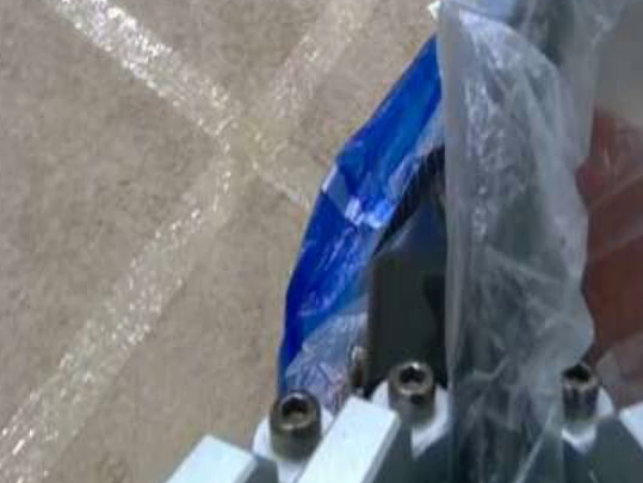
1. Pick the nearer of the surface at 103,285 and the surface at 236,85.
the surface at 103,285
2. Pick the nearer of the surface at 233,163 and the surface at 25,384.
the surface at 25,384
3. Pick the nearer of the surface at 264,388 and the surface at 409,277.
the surface at 409,277
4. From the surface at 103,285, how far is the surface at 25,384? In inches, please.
Roughly 3 inches.
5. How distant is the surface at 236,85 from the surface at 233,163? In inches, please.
They're about 3 inches apart.
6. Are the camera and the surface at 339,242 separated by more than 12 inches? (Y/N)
N
